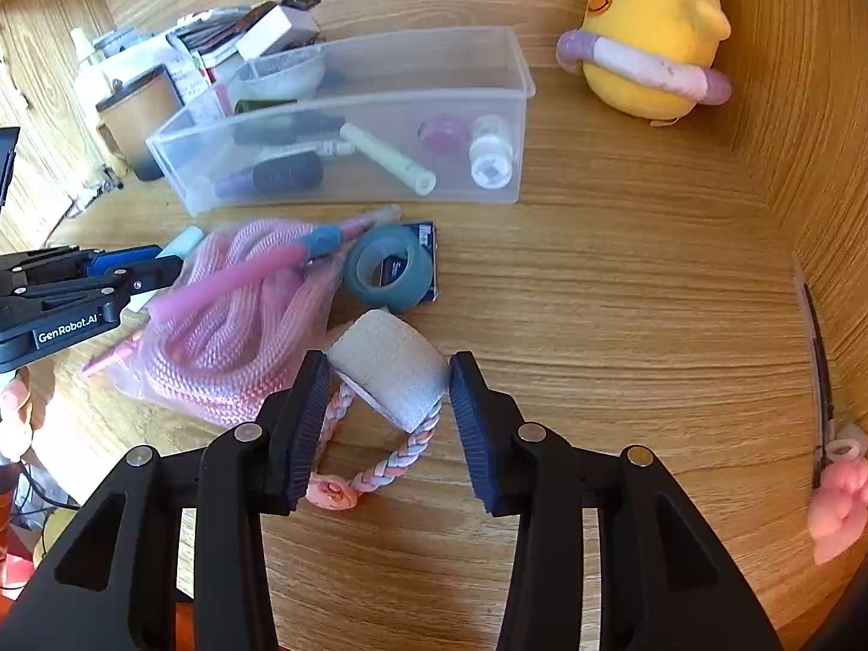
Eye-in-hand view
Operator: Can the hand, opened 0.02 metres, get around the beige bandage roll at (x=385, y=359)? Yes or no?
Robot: No.
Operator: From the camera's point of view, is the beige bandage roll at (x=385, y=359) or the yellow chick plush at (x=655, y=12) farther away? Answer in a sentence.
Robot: The yellow chick plush is further.
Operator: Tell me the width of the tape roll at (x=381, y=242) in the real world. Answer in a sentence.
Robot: I'd say 0.042 metres.
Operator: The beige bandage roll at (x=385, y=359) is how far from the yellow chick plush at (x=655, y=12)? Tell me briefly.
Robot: Somewhere around 0.289 metres.
